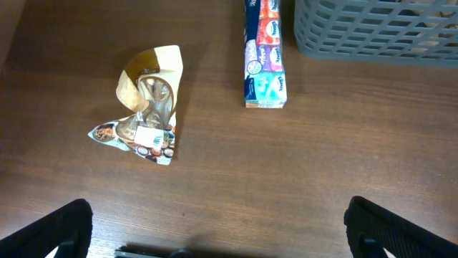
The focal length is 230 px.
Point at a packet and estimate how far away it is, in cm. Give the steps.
Location: (140, 133)
Edges: (128, 151), (165, 47)
Span in the image = √((165 − 128)² + (151 − 47)²) = 110 px
Real span ≈ 19.9 cm
Depth = focal length × real span ÷ span in the image = 230 × 19.9 ÷ 110 = 41.6 cm
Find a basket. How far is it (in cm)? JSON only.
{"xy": [391, 31], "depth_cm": 35.1}
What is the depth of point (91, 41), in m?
0.51
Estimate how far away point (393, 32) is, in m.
0.35
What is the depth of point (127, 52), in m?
0.50
